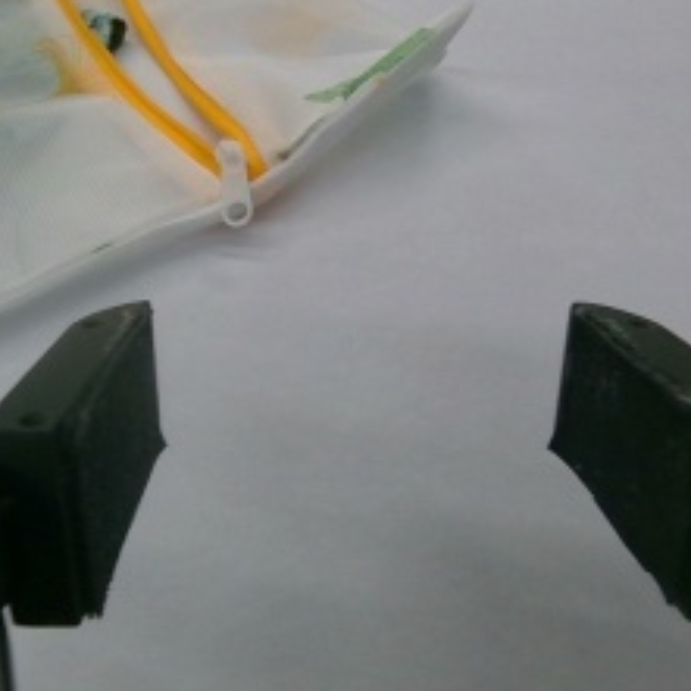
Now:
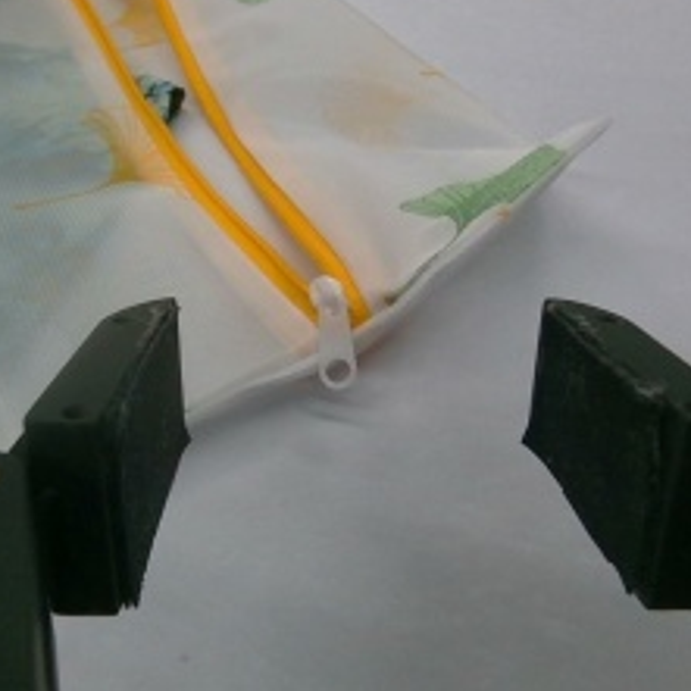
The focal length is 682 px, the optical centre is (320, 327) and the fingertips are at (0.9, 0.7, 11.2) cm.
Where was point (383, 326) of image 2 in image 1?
[279, 179]
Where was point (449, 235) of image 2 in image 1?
[337, 105]
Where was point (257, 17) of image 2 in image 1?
out of view
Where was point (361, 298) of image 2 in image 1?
[259, 157]
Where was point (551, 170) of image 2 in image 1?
[422, 44]
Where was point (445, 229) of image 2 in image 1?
[335, 104]
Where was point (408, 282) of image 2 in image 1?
[298, 140]
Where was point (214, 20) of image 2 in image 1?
out of view
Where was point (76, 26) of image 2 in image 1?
out of view
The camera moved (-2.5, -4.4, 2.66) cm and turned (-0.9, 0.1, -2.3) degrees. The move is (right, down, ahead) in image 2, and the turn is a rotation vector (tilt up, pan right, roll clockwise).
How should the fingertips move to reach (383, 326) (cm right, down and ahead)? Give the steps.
Same point in image 1: (279, 179)
Lens distortion: small
Corrected for the turn = (279, 179) rotated by (0.9, -0.1, 2.3) degrees = (284, 166)
Shift in y = 166 - 326 = -160 px
Pixels from centre = 166 - 327 = -161 px
Depth = (focal length * move down - pixels from centre * move ahead) / shift = (682 * (-4.4) - (-161) * 2.66) / (-160) = (-3000.8 - (-428.26)) / (-160) = -2572.54 / (-160) = 16.1 cm
Right of the camera = (x - centre x) * depth / focal length = (383 - 320) * 16.1 / 682 = 1.5 cm
Down from the camera = (y - centre y) * depth / focal length = (326 - 327) * 16.1 / 682 = 0.0 cm
From the fingertips = (right, down, depth) - fingertips = (1.5, 0.0, 16.1) - (0.9, 0.7, 11.2) = (0.6, -0.7, 4.9) cm
If I closed now, would that point be between the fingertips? no
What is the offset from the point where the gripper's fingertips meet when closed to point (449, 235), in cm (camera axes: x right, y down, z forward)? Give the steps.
Same point in image 1: (337, 105)
Lens distortion: small
Corrected for the turn = (337, 105) rotated by (0.9, -0.1, 2.3) degrees = (345, 94)
Shift in y = 94 - 235 = -141 px
Pixels from centre = 94 - 327 = -233 px
Depth = (focal length * move down - pixels from centre * move ahead) / shift = (682 * (-4.4) - (-233) * 2.66) / (-141) = (-3000.8 - (-619.78)) / (-141) = -2381.02 / (-141) = 16.9 cm
Right of the camera = (x - centre x) * depth / focal length = (449 - 320) * 16.9 / 682 = 3.2 cm
Down from the camera = (y - centre y) * depth / focal length = (235 - 327) * 16.9 / 682 = -2.3 cm
From the fingertips = (right, down, depth) - fingertips = (3.2, -2.3, 16.9) - (0.9, 0.7, 11.2) = (2.3, -3.0, 5.7) cm
If I closed now, would that point be between the fingertips? no
